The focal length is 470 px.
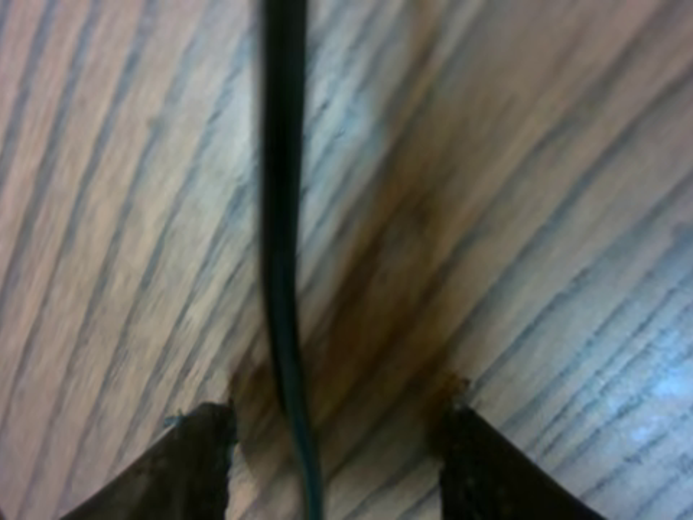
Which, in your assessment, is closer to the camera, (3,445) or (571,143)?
(571,143)

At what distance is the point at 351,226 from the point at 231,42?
0.131ft

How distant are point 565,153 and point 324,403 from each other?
6.8 cm

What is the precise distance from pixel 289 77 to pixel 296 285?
39mm

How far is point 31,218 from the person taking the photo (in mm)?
101

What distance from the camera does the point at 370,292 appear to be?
0.302ft

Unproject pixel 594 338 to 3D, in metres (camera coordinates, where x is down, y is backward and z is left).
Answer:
(0.015, -0.087, -0.046)

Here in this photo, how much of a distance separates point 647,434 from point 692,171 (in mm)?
50

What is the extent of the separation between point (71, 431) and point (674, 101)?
0.472 feet

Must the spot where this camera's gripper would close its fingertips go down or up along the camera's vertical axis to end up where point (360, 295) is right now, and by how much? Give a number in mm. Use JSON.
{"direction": "up", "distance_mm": 27}

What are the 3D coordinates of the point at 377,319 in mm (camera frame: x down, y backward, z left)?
(12, -93, -6)

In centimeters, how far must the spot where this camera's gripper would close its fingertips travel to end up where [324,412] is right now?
0.7

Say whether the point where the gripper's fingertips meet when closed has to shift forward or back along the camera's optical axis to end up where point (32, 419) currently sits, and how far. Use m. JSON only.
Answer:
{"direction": "forward", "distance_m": 0.021}

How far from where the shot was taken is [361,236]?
89 millimetres

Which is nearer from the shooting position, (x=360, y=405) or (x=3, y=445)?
(x=360, y=405)

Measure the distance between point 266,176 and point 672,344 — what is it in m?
0.081

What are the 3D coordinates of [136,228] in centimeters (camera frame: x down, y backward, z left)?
(-0.6, -9.7, 4.4)

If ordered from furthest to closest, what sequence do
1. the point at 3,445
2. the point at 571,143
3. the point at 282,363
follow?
1. the point at 3,445
2. the point at 282,363
3. the point at 571,143

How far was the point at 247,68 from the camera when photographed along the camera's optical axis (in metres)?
0.085

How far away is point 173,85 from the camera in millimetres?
88

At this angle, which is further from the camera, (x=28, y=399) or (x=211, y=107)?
(x=28, y=399)

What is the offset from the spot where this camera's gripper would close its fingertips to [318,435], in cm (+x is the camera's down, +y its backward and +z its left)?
(0.4, -0.8, 0.6)

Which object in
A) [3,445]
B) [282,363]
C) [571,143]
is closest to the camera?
[571,143]

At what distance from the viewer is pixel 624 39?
2.91 inches

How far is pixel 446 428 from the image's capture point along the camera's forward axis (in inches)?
3.75

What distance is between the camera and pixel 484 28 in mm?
77

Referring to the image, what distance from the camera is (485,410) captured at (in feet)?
0.309
